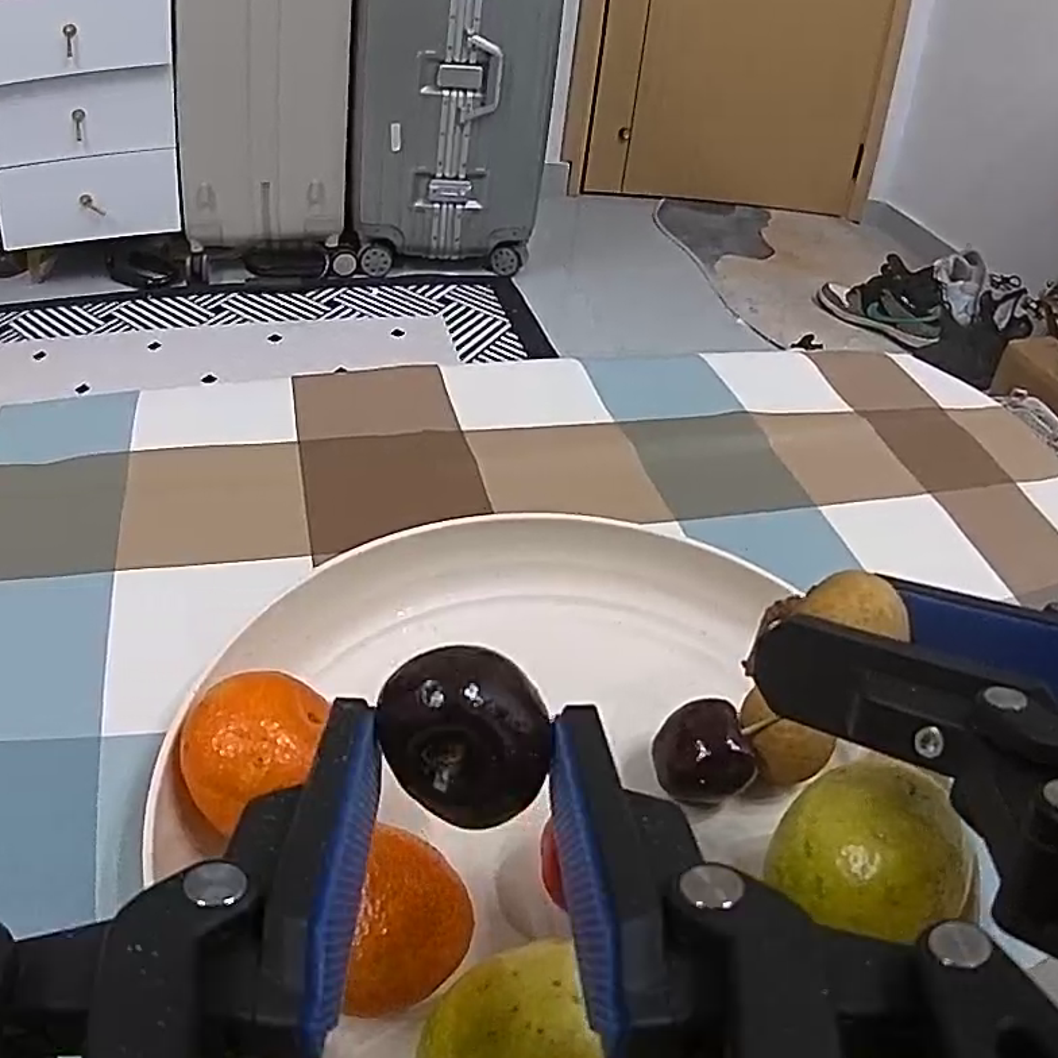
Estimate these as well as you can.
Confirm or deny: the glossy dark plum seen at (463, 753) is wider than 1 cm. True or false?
true
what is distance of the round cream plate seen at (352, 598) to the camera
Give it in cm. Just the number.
27.1
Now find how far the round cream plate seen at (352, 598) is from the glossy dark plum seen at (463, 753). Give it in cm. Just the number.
15.0
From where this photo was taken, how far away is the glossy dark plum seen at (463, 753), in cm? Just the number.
12.6
